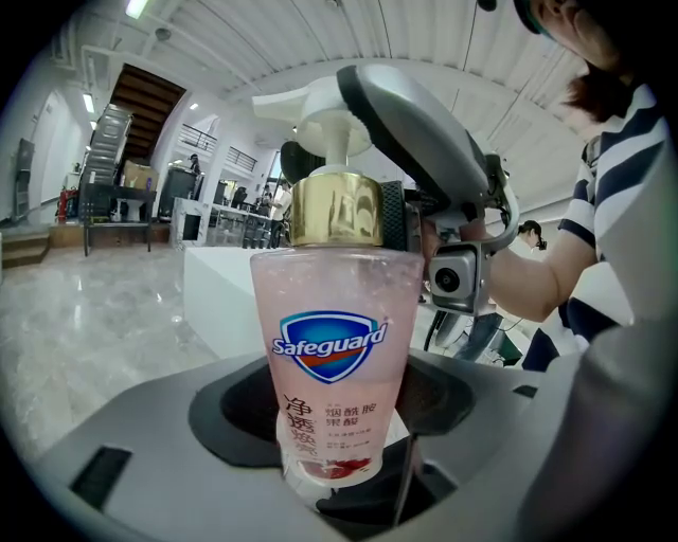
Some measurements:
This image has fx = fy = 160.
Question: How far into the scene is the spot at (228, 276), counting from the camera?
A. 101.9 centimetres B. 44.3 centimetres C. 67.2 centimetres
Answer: C.

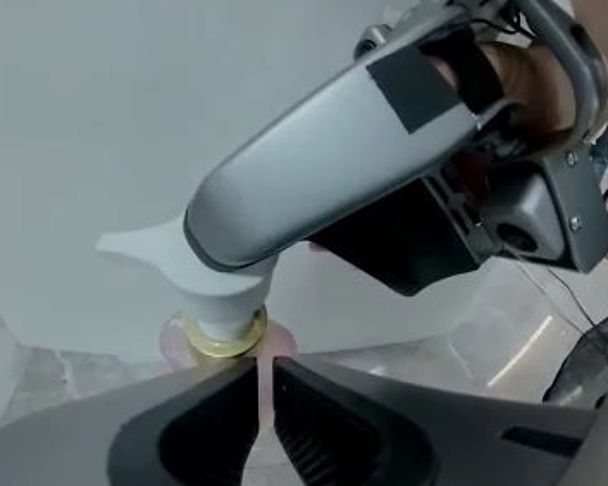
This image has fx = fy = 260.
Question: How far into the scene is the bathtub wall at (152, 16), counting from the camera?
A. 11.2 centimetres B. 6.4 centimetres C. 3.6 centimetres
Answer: A.

